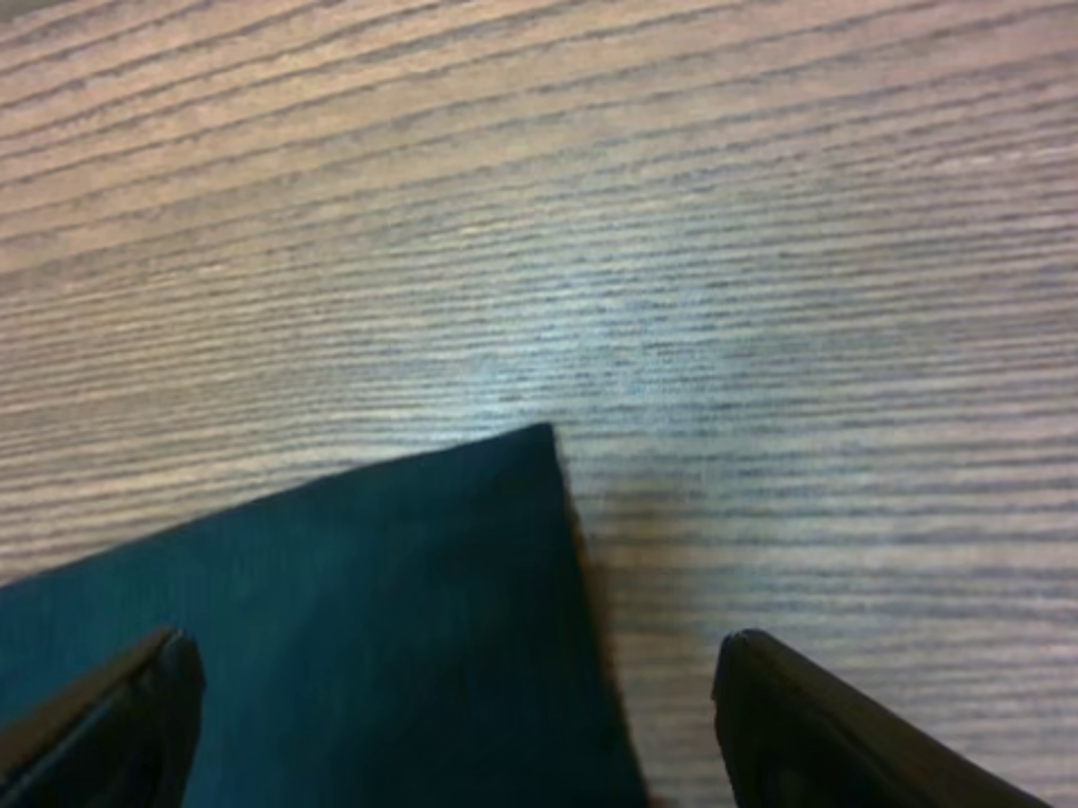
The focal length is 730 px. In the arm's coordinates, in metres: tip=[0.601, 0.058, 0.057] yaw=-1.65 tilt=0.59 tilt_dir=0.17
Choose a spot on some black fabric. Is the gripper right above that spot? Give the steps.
Black fabric: at (376, 598)
Spot straight below the gripper: (502, 608)
Gap right in the picture ≈ -0.027 m
Gap up in the picture ≈ 0.001 m
Picture right, in the arm's axes = (cos(yaw), sin(yaw)) = (cos(-1.65), sin(-1.65)) = (-0.079, -0.997)
Picture up, in the arm's axes = (-sin(yaw), cos(yaw)) = (0.997, -0.079)
Move = gap right × picture right + gap up × picture up = -0.027 × (-0.079, -0.997) + 0.001 × (0.997, -0.079) = (0.003, 0.027) m
Target = tip + move = (0.601, 0.058) + (0.003, 0.027) = (0.604, 0.085) m
Distance to move = √(0.003² + 0.027²) = 0.027 m
Lined up (within 0.02 m)? 0.027 ≥ 0.02, so no
